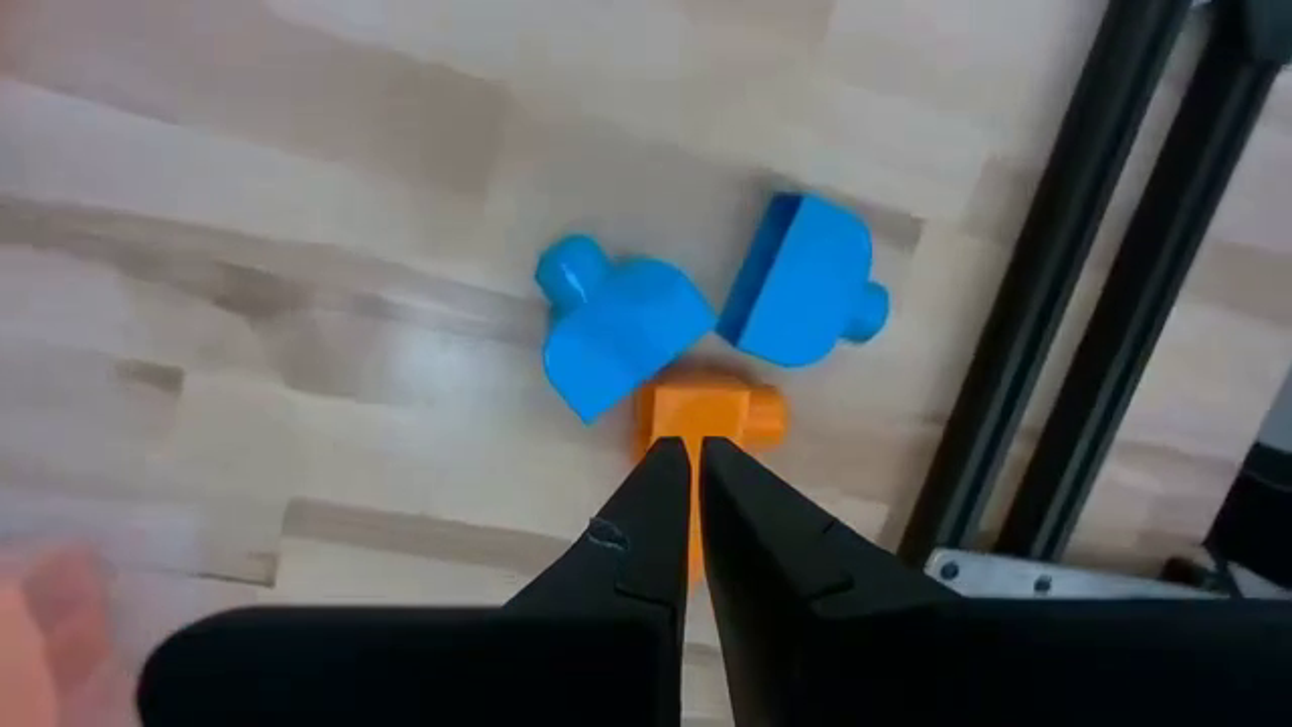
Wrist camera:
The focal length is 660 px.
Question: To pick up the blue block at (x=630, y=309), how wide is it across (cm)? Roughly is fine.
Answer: 6 cm

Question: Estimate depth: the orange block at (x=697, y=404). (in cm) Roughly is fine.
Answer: 25 cm

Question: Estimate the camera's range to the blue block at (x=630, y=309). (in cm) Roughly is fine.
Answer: 24 cm

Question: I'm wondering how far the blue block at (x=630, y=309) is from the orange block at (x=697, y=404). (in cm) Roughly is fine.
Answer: 5 cm

